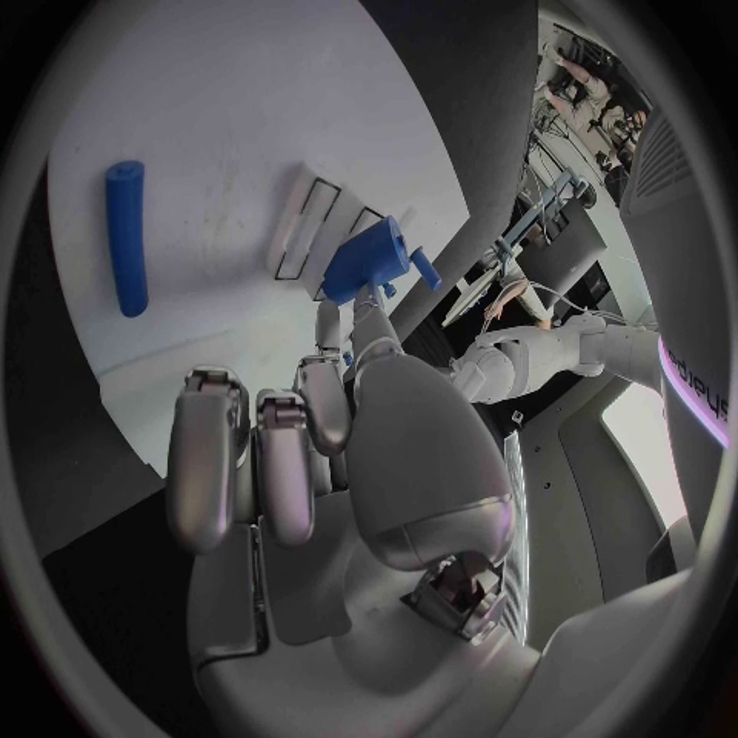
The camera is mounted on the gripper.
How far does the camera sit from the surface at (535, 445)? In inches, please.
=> 77.1
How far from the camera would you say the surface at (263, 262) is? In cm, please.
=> 11.4
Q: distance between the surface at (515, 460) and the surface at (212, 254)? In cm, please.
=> 302.5
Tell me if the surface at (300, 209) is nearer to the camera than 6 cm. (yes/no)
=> No
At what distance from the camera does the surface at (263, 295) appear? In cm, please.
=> 13.6
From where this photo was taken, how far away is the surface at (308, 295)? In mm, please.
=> 175
